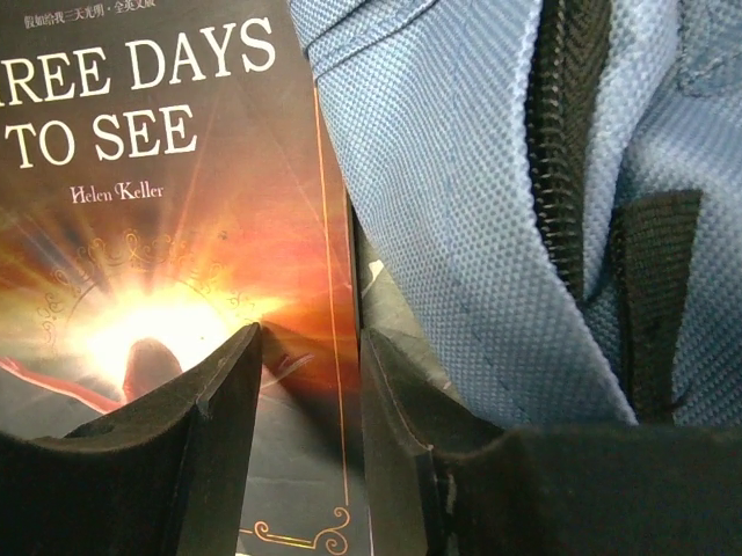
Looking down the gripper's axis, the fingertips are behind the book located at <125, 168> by 0.04 m.
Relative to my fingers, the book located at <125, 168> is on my left.
